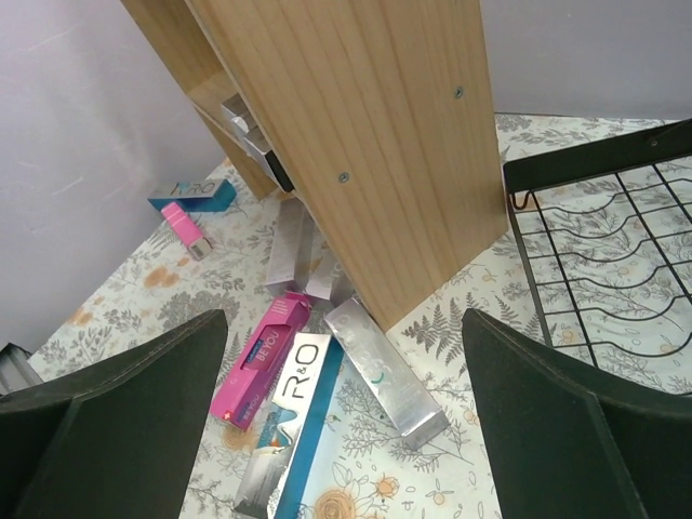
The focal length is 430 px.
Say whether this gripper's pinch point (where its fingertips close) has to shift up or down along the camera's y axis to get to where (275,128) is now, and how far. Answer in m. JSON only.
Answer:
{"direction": "up", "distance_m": 0.113}

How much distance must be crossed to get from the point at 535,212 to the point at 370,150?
263 millimetres

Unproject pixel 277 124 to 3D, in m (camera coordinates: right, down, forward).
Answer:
(-0.048, -0.096, 0.293)

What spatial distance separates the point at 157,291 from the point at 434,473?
0.525m

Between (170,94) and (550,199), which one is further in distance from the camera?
(170,94)

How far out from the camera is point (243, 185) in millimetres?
813

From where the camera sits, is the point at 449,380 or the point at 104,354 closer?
the point at 449,380

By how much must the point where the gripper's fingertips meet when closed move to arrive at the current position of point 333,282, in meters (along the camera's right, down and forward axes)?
(-0.014, 0.003, 0.364)

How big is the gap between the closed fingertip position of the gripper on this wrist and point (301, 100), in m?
0.198

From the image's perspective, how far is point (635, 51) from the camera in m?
0.510

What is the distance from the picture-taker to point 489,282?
479 mm

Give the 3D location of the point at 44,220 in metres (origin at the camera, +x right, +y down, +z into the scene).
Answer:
(-0.526, -0.077, 0.733)

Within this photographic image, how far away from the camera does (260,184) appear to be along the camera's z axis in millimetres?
740

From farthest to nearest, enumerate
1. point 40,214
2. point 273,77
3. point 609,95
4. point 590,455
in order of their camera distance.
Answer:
1. point 40,214
2. point 609,95
3. point 273,77
4. point 590,455

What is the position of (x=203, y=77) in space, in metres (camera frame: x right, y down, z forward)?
(-0.205, -0.268, 0.606)

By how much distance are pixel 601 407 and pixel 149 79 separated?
2.988ft

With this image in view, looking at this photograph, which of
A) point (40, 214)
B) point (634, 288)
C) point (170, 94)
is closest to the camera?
point (634, 288)

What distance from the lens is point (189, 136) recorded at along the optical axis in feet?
2.892

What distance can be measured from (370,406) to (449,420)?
0.268ft

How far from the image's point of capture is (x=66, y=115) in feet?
2.341

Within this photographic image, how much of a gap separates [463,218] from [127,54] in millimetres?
680

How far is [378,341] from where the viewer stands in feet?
1.438

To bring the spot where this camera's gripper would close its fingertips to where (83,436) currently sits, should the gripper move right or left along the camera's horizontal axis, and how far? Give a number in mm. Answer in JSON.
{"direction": "left", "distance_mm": 42}

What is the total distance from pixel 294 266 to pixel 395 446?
25.6 cm

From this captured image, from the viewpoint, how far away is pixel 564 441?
0.258 feet

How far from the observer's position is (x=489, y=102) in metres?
0.388

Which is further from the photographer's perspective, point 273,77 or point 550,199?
point 550,199
